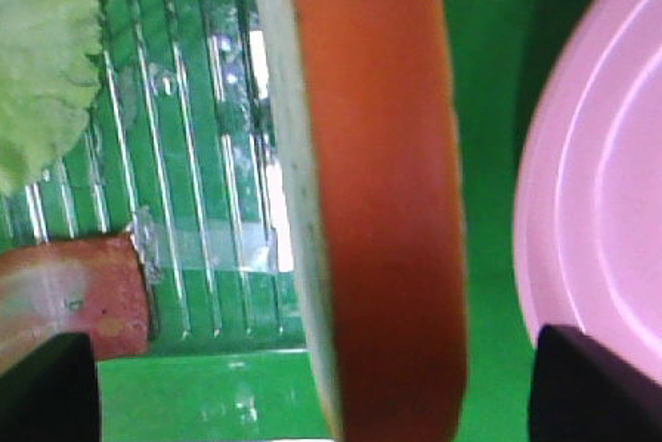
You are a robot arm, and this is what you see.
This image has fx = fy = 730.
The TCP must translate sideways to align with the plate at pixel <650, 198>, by 4.0 inches right.
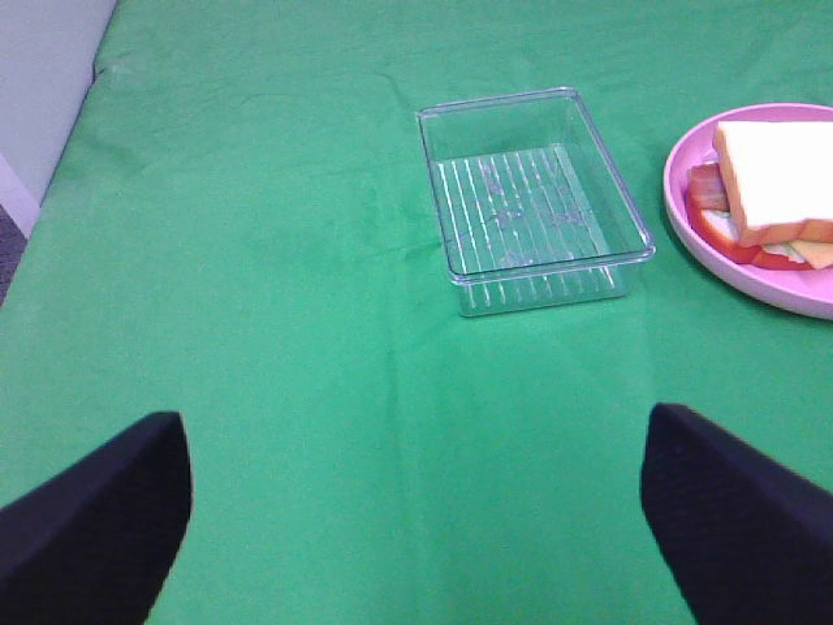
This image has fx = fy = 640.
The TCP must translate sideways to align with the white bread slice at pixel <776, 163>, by 10.1 inches right.
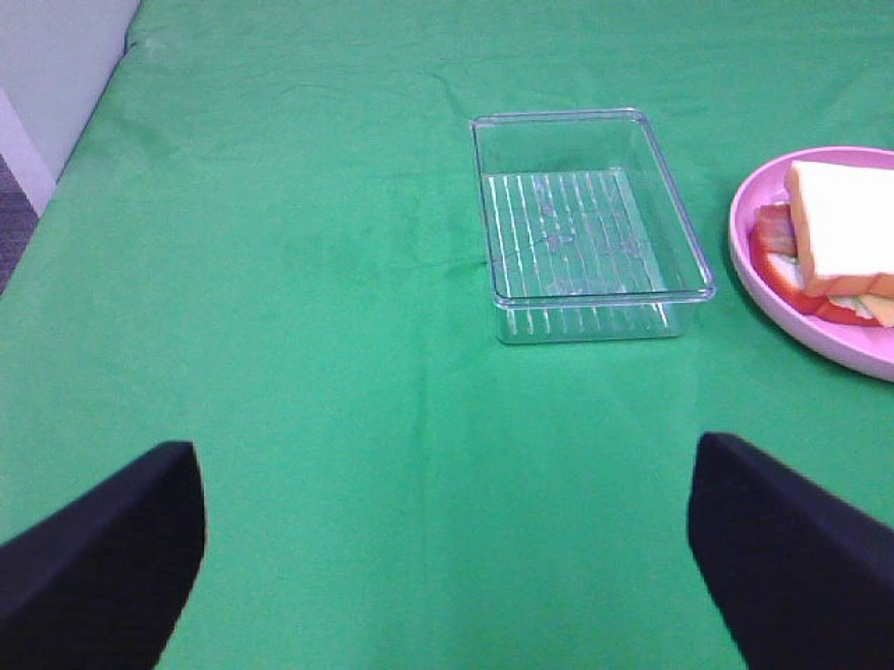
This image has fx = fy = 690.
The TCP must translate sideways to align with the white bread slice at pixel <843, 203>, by 10.5 inches right.
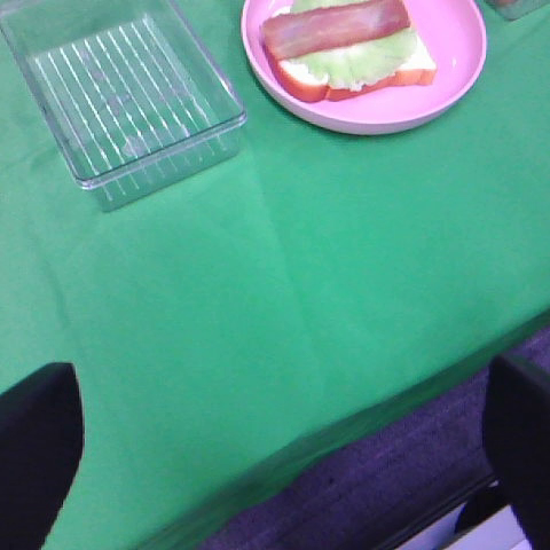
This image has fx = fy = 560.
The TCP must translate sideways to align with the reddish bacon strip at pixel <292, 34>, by 0.6 inches right.
